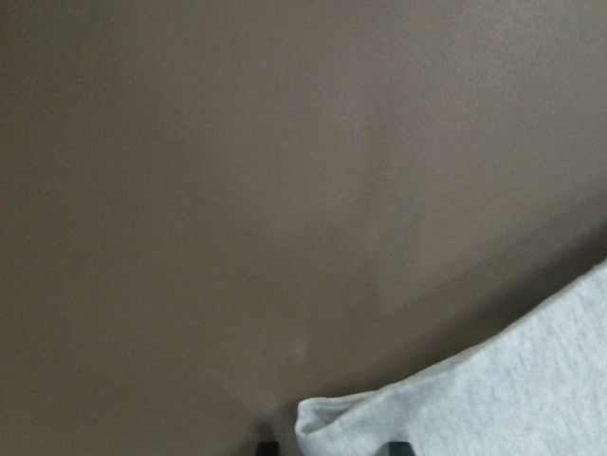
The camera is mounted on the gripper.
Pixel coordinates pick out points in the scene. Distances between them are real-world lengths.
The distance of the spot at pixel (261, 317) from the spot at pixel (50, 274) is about 6.4 centimetres.
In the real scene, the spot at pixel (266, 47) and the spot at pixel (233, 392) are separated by 11.1 centimetres, point to point.
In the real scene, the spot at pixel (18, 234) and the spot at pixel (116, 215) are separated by 2.7 centimetres, point to point.
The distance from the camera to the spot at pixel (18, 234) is 12.6 centimetres.
